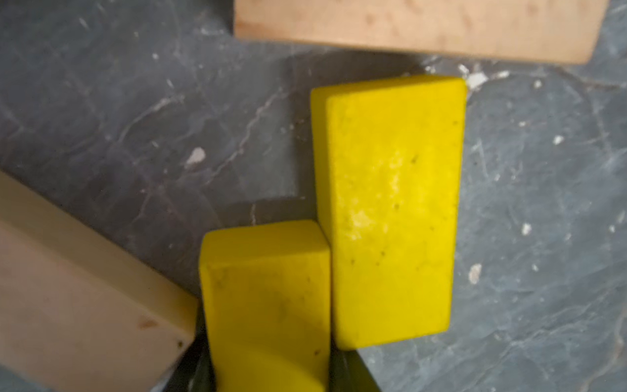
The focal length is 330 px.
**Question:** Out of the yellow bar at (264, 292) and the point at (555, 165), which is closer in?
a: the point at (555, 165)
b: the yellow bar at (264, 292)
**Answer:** b: the yellow bar at (264, 292)

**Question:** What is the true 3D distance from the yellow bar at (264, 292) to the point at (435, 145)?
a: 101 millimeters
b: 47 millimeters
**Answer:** b: 47 millimeters

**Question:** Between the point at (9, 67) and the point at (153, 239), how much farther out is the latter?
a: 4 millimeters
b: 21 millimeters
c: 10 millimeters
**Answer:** b: 21 millimeters

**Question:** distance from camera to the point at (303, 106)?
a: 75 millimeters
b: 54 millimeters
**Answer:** a: 75 millimeters

